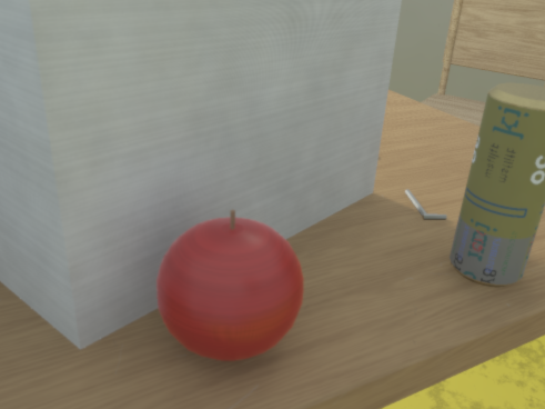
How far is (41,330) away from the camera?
1.013 ft

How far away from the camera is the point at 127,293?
0.308 metres

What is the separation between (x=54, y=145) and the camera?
246mm

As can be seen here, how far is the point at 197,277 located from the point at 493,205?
0.202 m

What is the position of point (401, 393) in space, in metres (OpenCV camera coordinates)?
(0.075, 0.110, 0.304)

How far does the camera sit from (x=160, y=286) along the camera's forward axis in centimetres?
27.3

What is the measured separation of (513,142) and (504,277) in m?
0.097

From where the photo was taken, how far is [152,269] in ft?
1.039

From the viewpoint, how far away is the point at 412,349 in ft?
1.001

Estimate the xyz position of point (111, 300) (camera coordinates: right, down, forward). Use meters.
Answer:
(-0.089, 0.053, 0.301)

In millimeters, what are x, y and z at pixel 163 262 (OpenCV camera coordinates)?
(-56, 30, 278)

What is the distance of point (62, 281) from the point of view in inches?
11.15

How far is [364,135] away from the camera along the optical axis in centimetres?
45.2

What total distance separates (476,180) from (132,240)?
22.1cm

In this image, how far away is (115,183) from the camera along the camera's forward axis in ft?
0.909
